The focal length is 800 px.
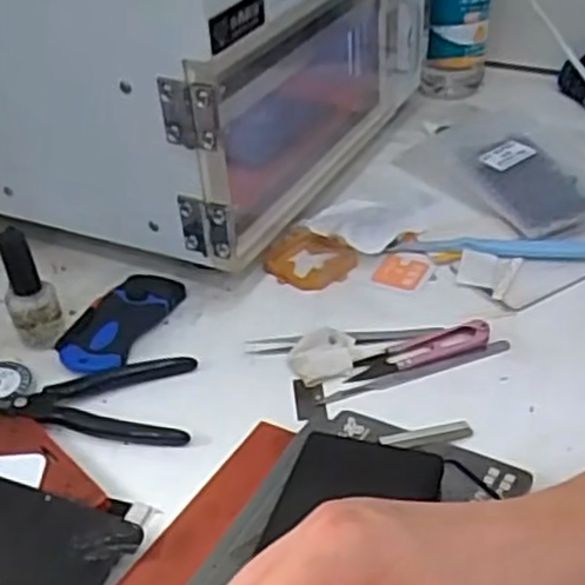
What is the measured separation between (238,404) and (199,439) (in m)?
0.035

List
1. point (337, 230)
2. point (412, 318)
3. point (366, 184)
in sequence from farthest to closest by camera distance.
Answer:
point (366, 184), point (337, 230), point (412, 318)

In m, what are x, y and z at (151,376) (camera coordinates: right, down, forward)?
(-0.088, 0.054, 0.508)

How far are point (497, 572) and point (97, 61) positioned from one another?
1.315 feet

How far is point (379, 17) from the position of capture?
68.7 cm

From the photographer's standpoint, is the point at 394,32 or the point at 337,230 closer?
the point at 337,230

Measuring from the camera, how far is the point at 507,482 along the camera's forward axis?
1.360 feet

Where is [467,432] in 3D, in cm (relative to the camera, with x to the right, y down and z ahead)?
(10.1, 8.1, 45.3)

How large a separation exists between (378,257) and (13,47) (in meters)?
0.274

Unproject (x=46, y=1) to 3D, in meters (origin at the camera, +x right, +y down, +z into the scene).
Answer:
(-0.144, -0.168, 0.515)

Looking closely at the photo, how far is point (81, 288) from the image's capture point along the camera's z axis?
0.587 meters

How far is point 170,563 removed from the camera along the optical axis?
390mm

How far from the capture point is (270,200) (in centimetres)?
62.0

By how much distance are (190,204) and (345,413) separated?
17.5 cm

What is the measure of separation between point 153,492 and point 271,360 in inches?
4.86

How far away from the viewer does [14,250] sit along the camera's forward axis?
514mm

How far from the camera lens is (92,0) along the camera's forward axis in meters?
0.495

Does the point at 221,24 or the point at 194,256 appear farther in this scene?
the point at 194,256

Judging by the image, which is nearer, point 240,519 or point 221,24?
point 240,519

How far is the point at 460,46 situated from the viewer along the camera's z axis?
2.603ft

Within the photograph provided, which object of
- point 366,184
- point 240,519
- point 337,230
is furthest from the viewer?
point 366,184

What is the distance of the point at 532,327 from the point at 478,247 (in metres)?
0.088

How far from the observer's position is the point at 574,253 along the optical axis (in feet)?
1.928
